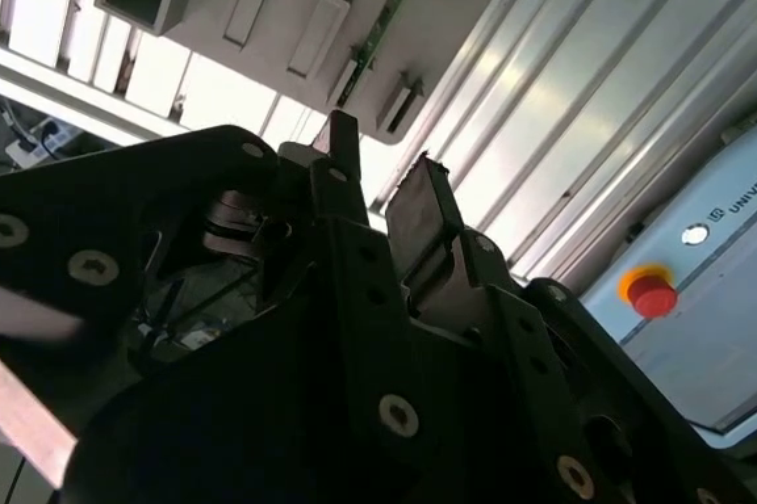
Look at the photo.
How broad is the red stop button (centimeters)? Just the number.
3.0
